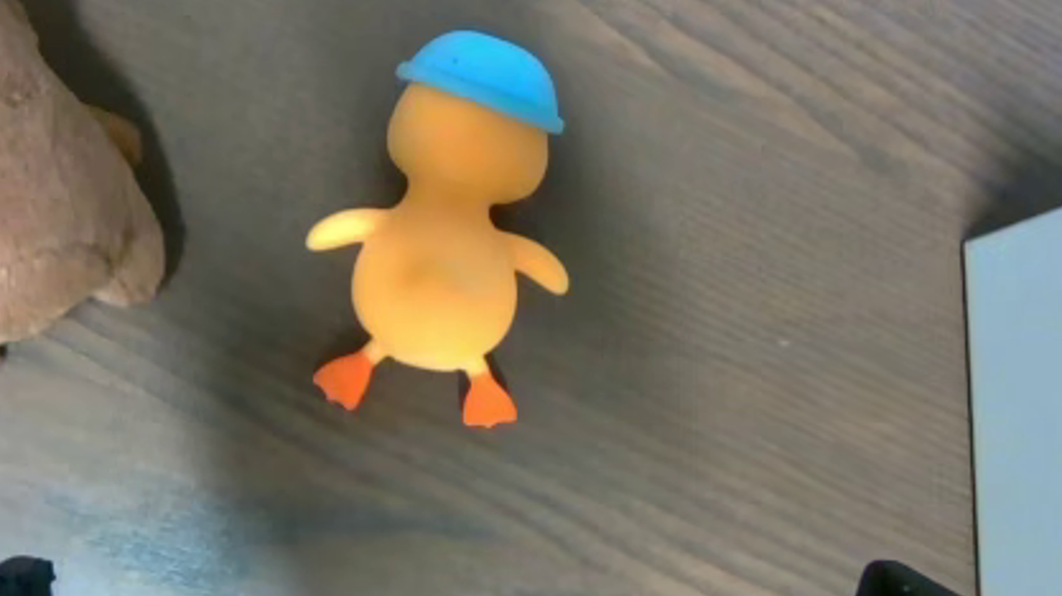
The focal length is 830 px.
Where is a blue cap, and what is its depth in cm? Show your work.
Location: (467, 64)
Opposite edges: (421, 48), (555, 97)
Span in the image = √((555 − 421)² + (97 − 48)²) = 143 px
Real span ≈ 4.3 cm
Distance = focal length × real span ÷ span in the image = 830 × 4.3 ÷ 143 = 25.0 cm
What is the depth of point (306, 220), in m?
0.271
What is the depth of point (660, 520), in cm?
27.5
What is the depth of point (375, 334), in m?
0.241
